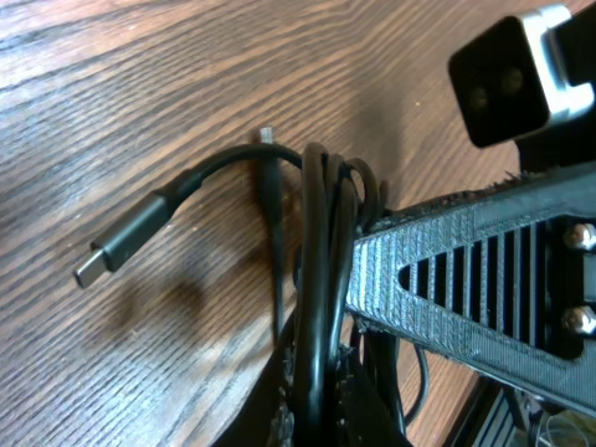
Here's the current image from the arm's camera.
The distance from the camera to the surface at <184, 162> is 15 centimeters.
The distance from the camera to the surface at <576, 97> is 13 centimeters.
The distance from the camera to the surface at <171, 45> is 15 centimeters.
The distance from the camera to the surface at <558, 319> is 10 centimeters.
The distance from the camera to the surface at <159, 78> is 15 centimeters.
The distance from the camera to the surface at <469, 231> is 10 centimeters.
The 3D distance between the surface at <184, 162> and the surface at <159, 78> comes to 3 centimeters.
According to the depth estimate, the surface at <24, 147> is 12 centimeters from the camera.
